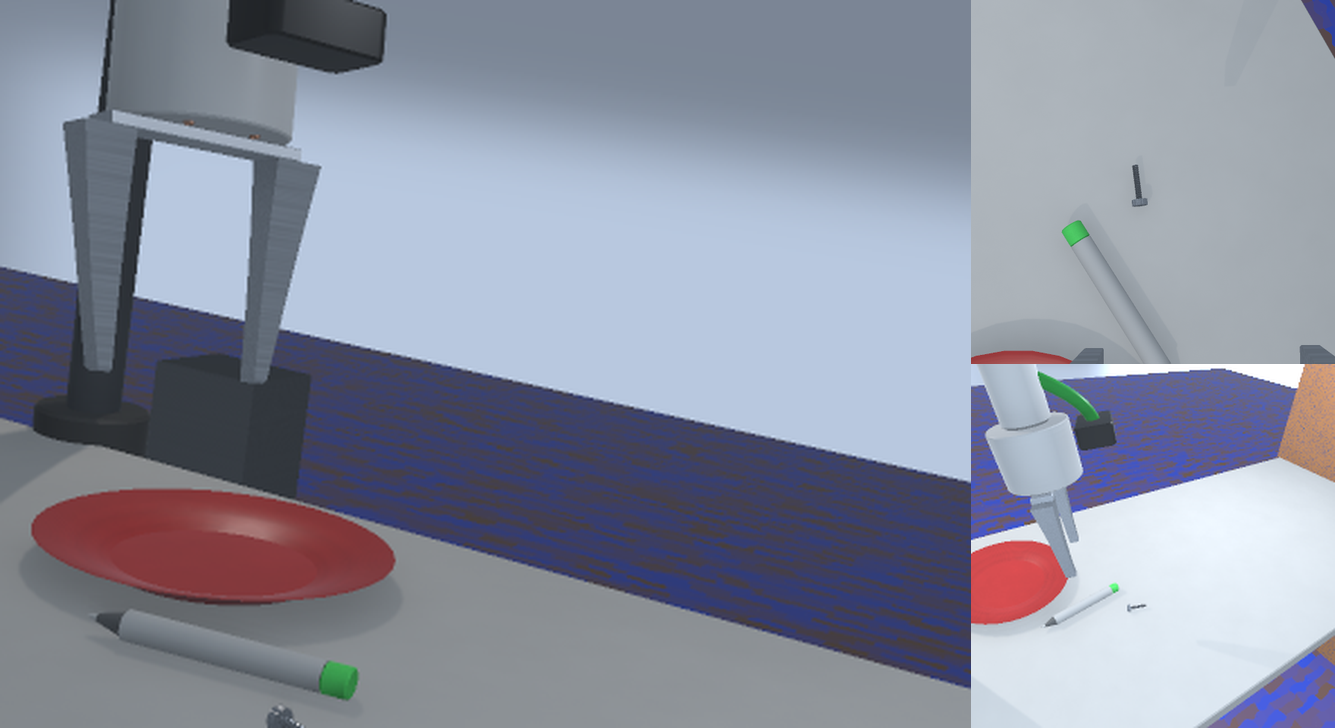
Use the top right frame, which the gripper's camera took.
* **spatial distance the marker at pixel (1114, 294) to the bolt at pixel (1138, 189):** 0.08 m
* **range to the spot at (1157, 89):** 0.31 m
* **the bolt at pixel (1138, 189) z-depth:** 0.29 m
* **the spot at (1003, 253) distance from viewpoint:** 0.29 m
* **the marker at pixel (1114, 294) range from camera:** 0.27 m
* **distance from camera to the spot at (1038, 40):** 0.32 m
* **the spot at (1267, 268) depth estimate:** 0.29 m
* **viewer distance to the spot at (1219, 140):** 0.30 m
